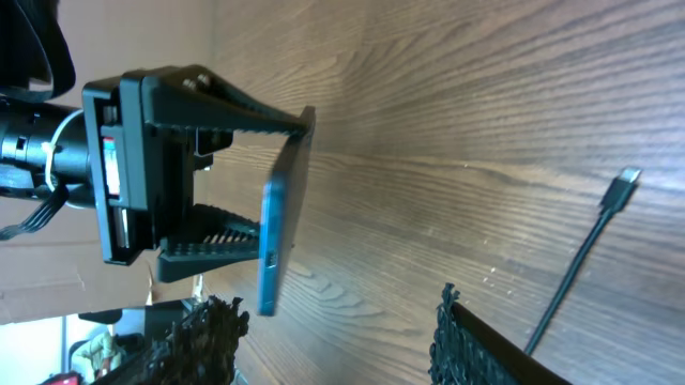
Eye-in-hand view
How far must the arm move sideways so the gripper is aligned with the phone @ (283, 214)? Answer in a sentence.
To line the gripper up with the phone @ (283, 214), it needs to move 24 millimetres to the left.
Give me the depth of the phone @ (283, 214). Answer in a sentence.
The phone @ (283, 214) has a depth from the camera of 147 millimetres.
